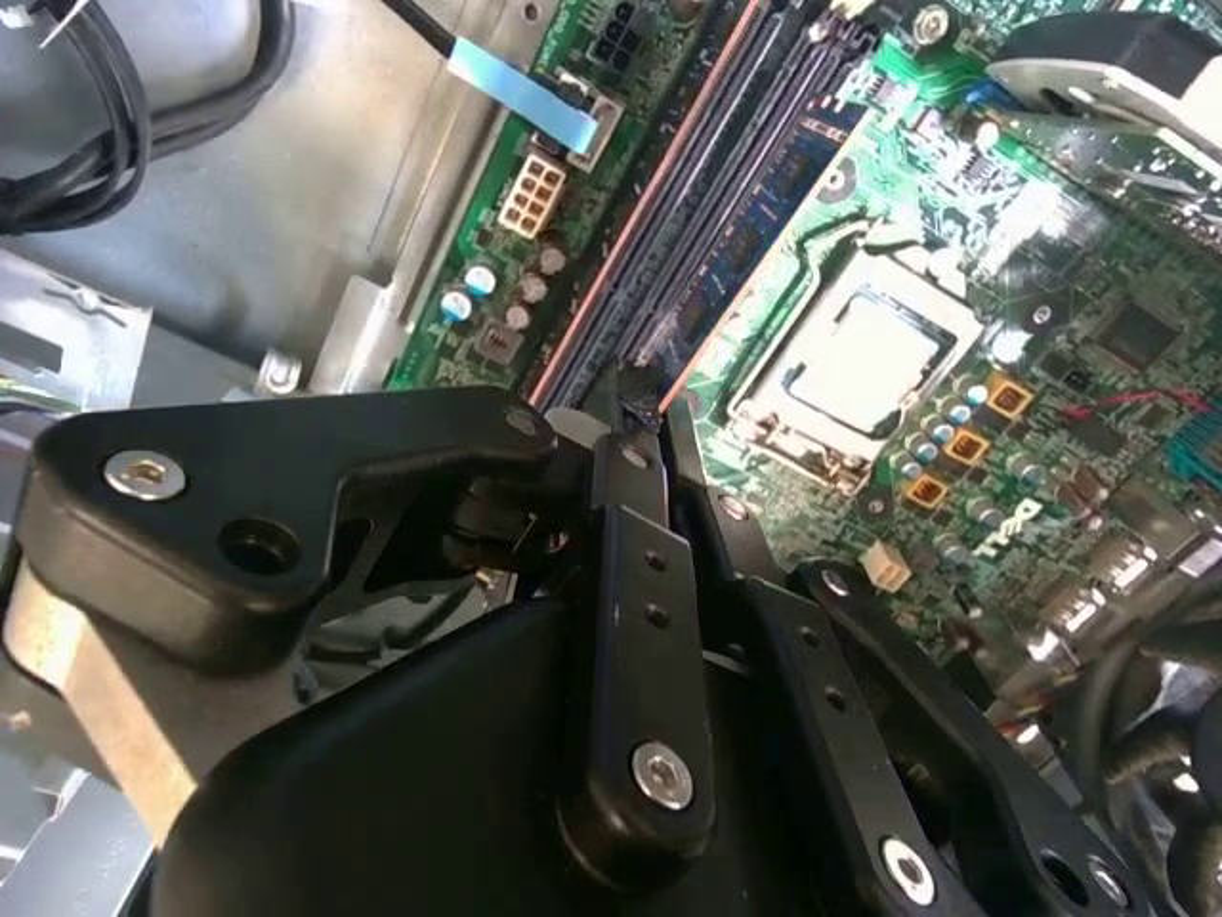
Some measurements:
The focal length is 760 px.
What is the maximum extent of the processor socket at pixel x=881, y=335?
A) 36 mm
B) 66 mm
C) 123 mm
B
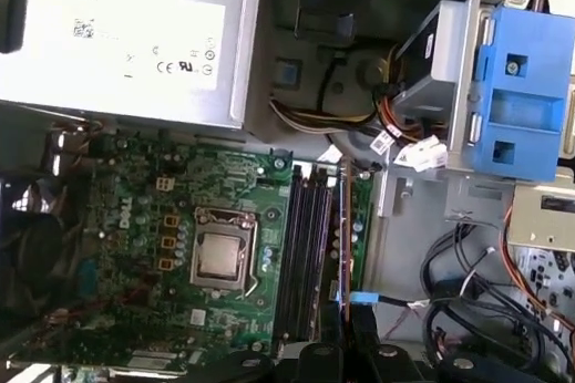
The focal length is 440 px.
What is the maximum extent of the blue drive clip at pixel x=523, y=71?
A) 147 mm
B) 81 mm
B
